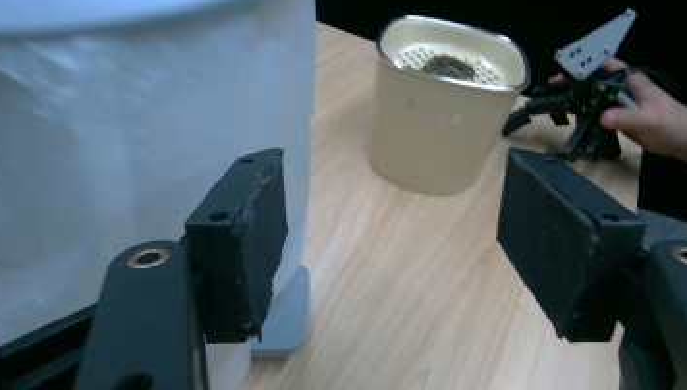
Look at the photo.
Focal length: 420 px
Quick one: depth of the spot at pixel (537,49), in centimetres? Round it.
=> About 102 centimetres from the camera.
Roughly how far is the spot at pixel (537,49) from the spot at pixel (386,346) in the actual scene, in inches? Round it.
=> Approximately 38 inches.
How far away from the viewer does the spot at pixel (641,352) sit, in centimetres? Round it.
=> About 7 centimetres.
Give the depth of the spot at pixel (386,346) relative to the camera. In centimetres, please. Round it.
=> Estimated at 30 centimetres.
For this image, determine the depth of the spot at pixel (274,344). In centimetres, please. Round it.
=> 26 centimetres, roughly.
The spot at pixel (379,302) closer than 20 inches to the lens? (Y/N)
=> Y
